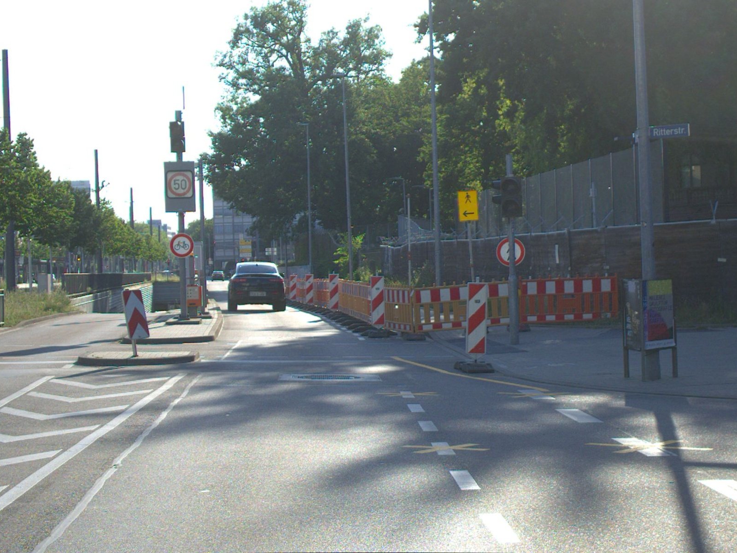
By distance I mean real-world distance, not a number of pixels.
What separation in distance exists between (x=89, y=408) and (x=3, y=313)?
2152 cm

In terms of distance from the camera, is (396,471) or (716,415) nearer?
(396,471)

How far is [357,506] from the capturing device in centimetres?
989

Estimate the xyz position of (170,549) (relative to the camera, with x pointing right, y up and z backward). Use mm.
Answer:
(-1071, -1464, -8535)

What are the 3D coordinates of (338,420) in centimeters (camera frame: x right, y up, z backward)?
(-30, -144, -1590)

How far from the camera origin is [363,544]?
28.5ft

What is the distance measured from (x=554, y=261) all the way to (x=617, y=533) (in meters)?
30.3

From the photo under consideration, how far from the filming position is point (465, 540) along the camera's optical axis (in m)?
8.63

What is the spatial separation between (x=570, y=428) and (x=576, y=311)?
66.0 ft

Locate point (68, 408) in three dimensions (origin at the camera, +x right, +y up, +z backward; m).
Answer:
(-3.25, -1.43, -17.12)

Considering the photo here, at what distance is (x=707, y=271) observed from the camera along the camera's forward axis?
32.7 m

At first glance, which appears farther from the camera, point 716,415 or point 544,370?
point 544,370

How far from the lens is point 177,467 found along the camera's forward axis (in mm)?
11923

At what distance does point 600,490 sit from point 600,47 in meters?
44.8

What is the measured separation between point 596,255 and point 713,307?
3.19 metres

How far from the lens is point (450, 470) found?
458 inches

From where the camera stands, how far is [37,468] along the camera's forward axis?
1200 centimetres

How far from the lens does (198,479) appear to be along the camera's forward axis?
11.3 m

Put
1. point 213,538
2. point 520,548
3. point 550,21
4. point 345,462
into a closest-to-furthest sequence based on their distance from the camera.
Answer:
point 520,548 → point 213,538 → point 345,462 → point 550,21

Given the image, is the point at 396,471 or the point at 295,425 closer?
the point at 396,471

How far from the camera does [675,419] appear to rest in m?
15.6

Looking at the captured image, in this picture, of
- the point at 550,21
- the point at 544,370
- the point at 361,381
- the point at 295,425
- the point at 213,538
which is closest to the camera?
the point at 213,538

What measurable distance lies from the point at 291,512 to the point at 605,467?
3.01m
